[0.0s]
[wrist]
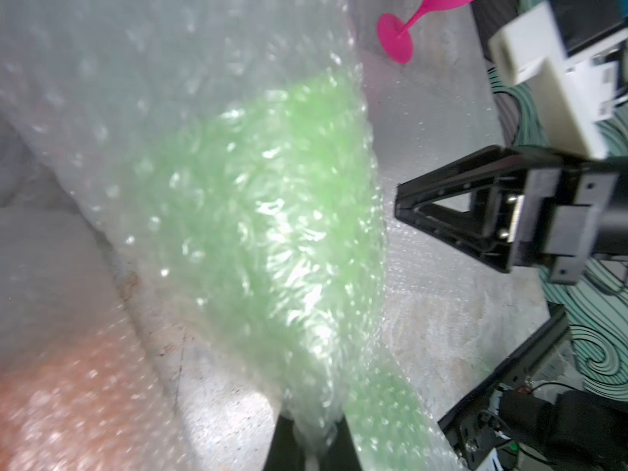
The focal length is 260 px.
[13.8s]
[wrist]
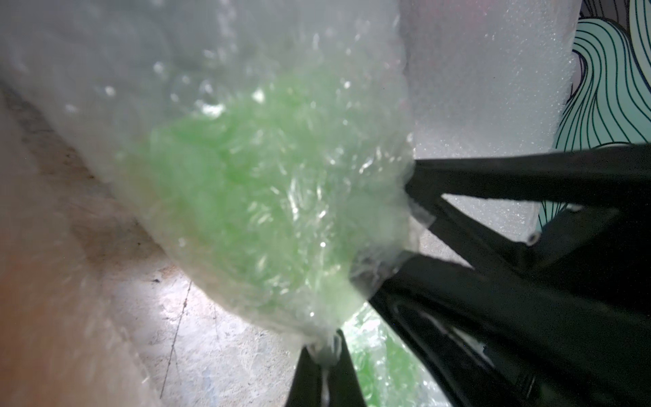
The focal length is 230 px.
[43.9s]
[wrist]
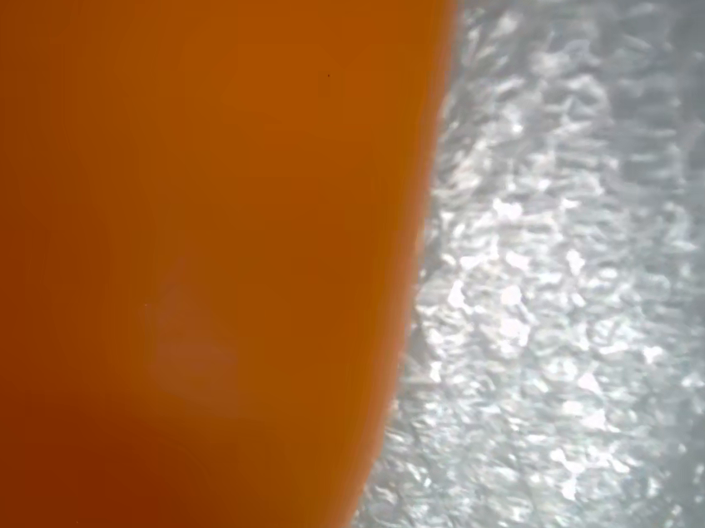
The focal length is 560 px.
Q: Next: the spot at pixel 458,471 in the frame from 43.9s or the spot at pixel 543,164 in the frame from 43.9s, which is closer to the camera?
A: The spot at pixel 543,164 in the frame from 43.9s
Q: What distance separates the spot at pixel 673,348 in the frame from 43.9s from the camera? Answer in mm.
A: 141 mm
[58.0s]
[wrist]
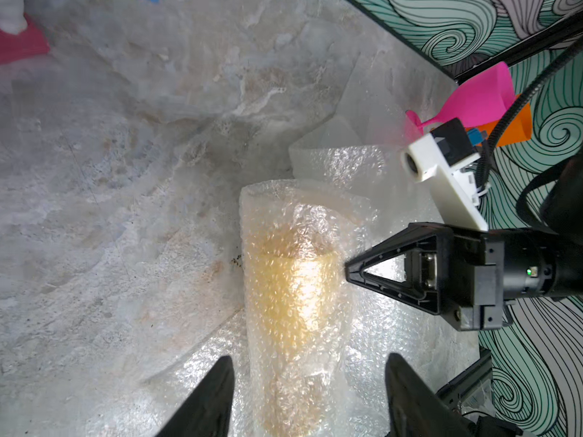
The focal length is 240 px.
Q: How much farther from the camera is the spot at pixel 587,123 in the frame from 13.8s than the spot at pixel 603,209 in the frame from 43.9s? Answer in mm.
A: 336 mm
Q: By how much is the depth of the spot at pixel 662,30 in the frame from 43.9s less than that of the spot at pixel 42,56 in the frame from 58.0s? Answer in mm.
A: 106 mm
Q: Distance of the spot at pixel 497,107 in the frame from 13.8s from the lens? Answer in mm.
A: 280 mm
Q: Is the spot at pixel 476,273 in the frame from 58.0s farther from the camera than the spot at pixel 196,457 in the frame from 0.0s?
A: No
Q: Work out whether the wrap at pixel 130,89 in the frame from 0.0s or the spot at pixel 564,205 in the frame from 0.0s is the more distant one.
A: The spot at pixel 564,205 in the frame from 0.0s
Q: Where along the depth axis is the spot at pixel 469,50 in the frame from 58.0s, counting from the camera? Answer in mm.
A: 593 mm
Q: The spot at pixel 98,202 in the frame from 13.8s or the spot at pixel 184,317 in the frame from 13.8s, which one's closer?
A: The spot at pixel 98,202 in the frame from 13.8s
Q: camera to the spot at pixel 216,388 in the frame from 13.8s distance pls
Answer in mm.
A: 142 mm
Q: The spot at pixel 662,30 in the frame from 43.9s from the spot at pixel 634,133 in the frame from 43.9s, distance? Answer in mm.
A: 15 mm
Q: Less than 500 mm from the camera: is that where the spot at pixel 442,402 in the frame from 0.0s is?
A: Yes
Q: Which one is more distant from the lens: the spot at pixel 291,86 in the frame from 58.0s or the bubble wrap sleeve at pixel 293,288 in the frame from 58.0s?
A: The spot at pixel 291,86 in the frame from 58.0s
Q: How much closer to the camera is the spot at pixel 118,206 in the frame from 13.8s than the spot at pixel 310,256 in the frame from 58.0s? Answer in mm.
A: 102 mm
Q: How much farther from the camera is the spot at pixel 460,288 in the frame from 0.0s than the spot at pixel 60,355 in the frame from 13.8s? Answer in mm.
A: 321 mm
